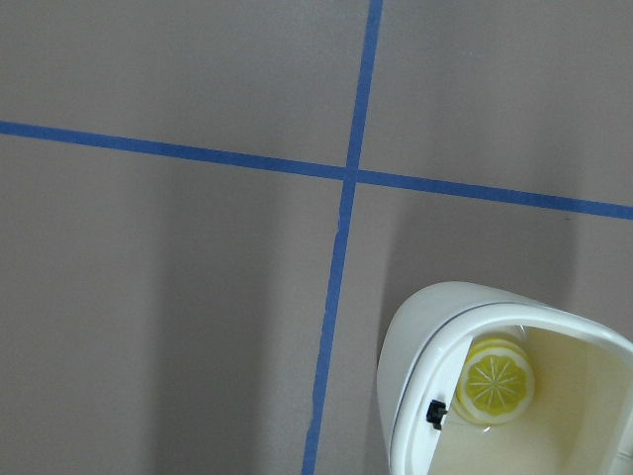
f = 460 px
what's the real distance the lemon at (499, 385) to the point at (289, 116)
It's about 26.2 cm.
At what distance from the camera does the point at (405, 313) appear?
That's 32.4 cm.
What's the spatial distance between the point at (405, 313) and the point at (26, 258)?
I'd say 30.1 cm.
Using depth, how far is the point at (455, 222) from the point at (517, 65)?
My estimate is 12.9 cm.
